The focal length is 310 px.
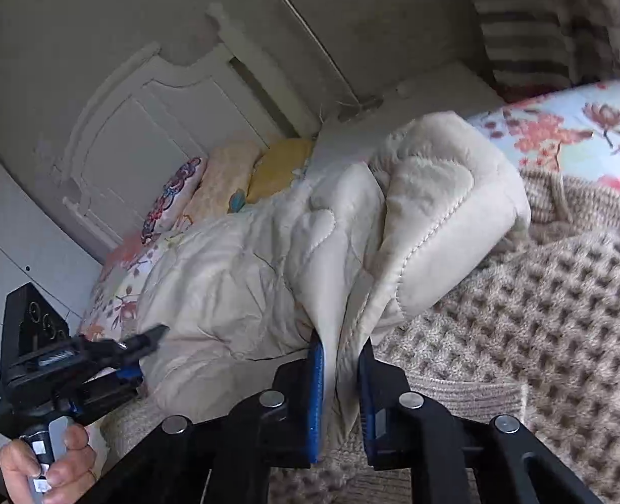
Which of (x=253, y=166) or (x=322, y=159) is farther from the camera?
(x=253, y=166)

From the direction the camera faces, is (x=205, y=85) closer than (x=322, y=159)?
No

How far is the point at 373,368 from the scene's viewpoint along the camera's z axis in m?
0.09

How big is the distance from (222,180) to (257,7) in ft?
1.90

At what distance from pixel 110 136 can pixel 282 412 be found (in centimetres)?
148.1

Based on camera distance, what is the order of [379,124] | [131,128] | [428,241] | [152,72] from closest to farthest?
1. [428,241]
2. [379,124]
3. [152,72]
4. [131,128]

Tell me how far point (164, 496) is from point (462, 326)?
0.14 metres

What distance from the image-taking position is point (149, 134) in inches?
43.32

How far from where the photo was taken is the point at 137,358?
19.1cm

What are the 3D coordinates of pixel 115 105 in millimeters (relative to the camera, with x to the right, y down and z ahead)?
(-818, -606, 1001)

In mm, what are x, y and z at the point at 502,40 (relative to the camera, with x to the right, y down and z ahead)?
(406, -475, 466)

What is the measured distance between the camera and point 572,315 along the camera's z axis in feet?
0.31

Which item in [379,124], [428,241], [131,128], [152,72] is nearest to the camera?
[428,241]

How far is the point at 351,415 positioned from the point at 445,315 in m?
0.07

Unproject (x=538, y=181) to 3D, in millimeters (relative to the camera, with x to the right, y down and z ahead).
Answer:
(148, -48, 159)

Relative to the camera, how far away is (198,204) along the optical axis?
90.9 cm

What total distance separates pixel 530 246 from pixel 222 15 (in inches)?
40.55

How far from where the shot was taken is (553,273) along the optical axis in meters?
0.11

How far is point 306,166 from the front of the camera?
0.85 m

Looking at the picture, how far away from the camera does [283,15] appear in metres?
0.75

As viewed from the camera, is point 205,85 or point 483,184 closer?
point 483,184

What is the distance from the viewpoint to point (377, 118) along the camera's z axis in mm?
769

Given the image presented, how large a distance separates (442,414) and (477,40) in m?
1.04
